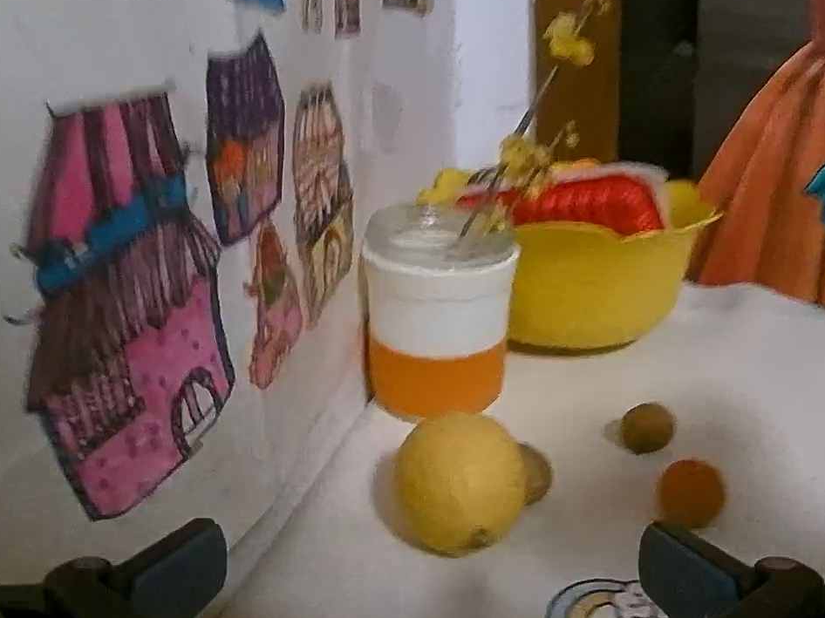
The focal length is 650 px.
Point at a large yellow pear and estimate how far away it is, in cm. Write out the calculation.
Location: (462, 478)
Edge pixels: (449, 413), (474, 551)
Apparent span = √((474 - 449)² + (551 - 413)²) = 140 px
Real span ≈ 5.7 cm
Depth = focal length · real span / apparent span = 650 · 5.7 / 140 = 26.5 cm
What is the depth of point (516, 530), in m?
0.281
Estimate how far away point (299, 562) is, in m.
0.259
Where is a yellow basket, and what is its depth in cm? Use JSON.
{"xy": [589, 288], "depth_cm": 38.9}
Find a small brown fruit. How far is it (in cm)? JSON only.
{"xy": [646, 431], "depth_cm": 32.8}
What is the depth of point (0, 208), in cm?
11.5
